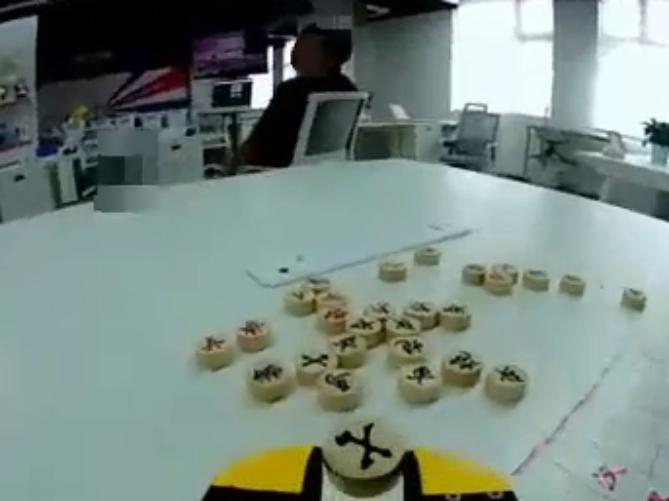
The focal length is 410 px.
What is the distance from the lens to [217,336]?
27.9 centimetres

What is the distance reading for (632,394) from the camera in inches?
8.23

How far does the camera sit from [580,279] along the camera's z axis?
35.4cm

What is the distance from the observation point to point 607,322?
0.298 meters

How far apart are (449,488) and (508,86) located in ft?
18.216

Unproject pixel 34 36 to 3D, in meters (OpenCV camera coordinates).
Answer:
(-2.759, -1.976, 2.633)

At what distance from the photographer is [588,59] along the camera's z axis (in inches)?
147.83

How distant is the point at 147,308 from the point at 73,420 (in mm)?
147

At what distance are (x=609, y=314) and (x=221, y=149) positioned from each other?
4487mm

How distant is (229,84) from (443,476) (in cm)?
335.2

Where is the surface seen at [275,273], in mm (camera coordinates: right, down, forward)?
(-58, 23, 408)

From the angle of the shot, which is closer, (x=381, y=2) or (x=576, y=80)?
(x=576, y=80)

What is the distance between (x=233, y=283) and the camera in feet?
1.281

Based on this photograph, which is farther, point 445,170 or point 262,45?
point 262,45

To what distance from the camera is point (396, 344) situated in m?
0.272

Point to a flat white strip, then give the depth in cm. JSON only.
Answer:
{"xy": [350, 256], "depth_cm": 45.2}

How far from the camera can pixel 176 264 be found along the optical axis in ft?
1.435

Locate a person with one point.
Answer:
(295, 108)

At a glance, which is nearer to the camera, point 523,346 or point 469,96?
point 523,346
